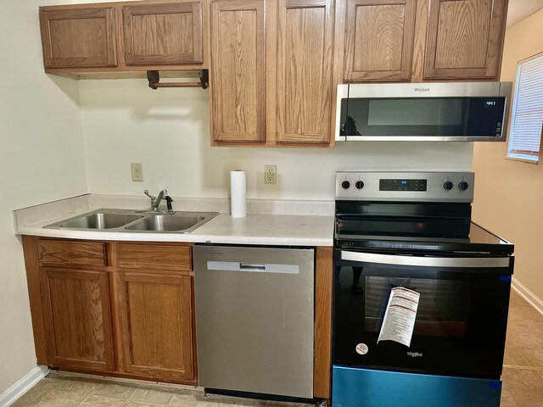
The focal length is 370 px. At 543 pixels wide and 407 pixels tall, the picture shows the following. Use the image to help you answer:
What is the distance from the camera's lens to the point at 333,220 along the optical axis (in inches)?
83.9

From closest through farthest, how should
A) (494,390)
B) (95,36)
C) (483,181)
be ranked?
(494,390) → (95,36) → (483,181)

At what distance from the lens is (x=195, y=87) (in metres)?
2.26

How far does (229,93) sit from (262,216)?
739mm

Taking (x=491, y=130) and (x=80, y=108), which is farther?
(x=80, y=108)

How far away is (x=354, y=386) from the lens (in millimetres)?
1740

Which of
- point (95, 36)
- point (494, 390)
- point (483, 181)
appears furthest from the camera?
point (483, 181)

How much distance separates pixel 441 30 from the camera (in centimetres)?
173

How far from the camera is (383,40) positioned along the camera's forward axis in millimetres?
1769

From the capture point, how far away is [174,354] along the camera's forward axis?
6.29ft

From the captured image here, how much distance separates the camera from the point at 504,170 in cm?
353

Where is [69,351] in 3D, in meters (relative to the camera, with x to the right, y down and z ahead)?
(-1.11, 0.82, 2.02)

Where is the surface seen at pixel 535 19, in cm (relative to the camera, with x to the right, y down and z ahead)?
(214, -149, 297)

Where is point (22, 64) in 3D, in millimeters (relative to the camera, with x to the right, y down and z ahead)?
(-1308, -733, 1928)

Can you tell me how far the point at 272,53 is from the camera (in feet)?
6.10

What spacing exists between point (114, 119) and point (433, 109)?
1901mm

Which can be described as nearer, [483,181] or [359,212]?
[359,212]

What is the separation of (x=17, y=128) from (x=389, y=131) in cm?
190

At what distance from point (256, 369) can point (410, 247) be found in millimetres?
965

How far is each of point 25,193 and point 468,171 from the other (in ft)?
8.09

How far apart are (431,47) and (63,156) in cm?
215

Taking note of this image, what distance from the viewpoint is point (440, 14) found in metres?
1.72
